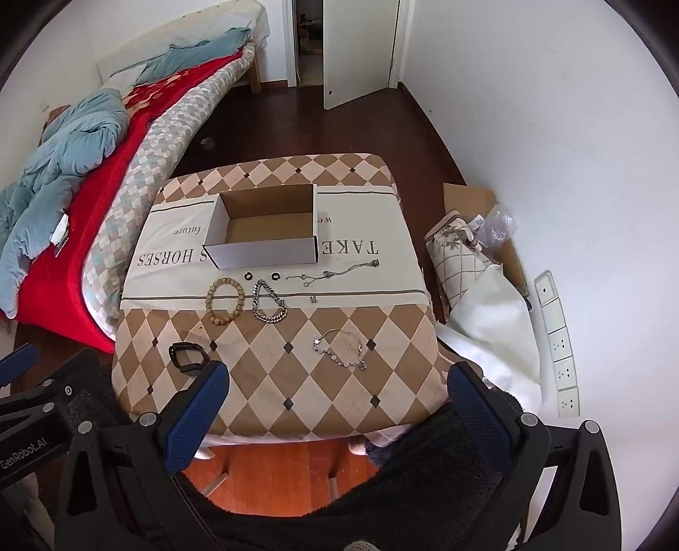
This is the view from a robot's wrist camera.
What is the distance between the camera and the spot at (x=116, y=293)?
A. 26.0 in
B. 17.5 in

B

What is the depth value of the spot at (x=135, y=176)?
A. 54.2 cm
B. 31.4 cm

A

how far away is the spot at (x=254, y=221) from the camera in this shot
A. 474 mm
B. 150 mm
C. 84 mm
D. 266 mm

A

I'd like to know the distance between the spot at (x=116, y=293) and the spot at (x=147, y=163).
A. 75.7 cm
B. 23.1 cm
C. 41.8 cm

C

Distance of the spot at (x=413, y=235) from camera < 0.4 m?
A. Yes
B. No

B

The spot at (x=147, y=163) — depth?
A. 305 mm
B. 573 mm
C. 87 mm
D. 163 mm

B

